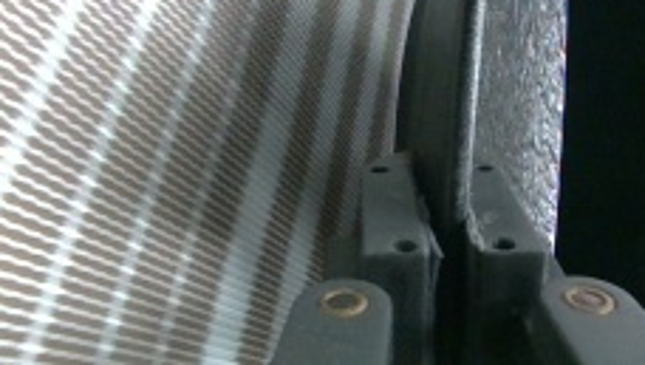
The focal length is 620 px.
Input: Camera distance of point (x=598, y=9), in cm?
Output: 146.3
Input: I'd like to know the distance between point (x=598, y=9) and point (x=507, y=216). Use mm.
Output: 1592
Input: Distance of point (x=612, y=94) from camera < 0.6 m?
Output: No.
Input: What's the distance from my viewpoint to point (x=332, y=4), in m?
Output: 0.159
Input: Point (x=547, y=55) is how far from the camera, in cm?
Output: 21.3
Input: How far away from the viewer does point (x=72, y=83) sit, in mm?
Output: 87
